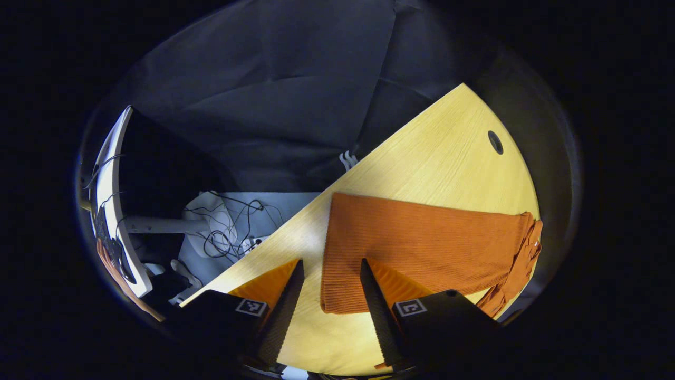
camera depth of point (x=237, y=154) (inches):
29
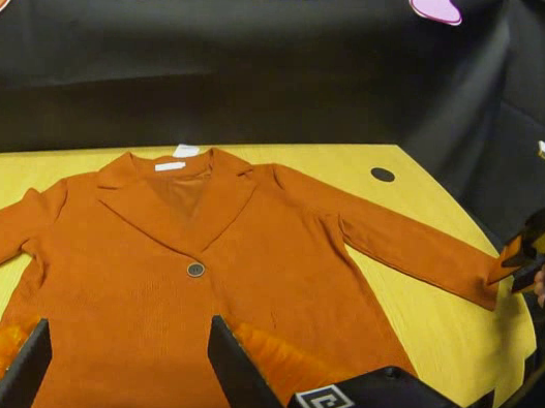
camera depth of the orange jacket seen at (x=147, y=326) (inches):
12
